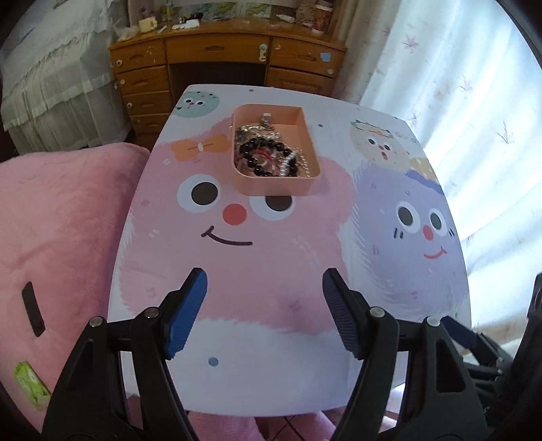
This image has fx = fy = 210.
The range from the camera to the table at column 237, row 380 is 0.193 m.
Taking the peach tray at column 278, row 185 as the reference, pixel column 303, row 138 is farther away by 0.070 m.
distance from the table at column 237, row 380 to the peach tray at column 278, row 185 is roughly 0.271 m
Pixel column 381, row 266 lies at roughly 0.285 m from the camera.
